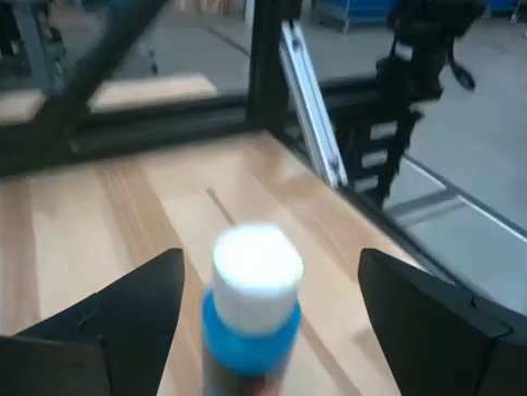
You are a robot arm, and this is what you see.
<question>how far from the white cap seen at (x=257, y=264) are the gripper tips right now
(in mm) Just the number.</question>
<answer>11</answer>
